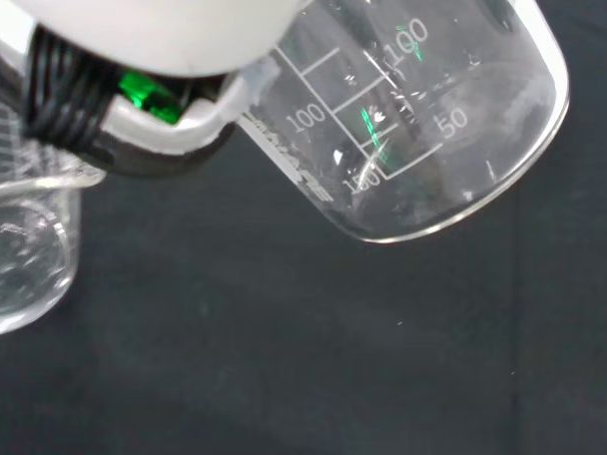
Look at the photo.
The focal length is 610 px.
Q: closer one? the point at 204,182 / the point at 584,35
A: point at 204,182
Q: Given 10 centimeters, is the point at 186,287 nearer the camera than that?
A: no
Q: How far away from the viewer does the point at 477,342 sit (centimeters)? Leave out the unit.
A: 30.7
Q: In terms of distance to the camera, which is greater: the point at 578,238 or the point at 563,366?
A: point at 578,238
